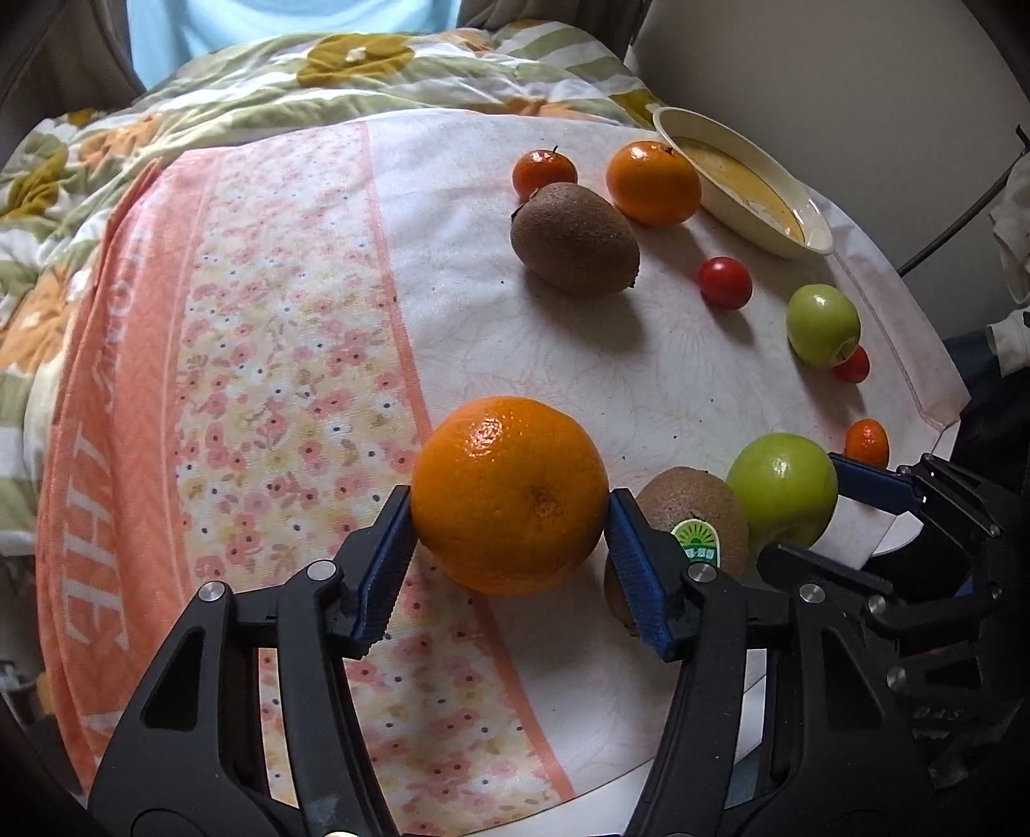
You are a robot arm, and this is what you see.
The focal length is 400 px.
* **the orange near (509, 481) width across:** 2.1 inches
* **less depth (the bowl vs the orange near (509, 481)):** The orange
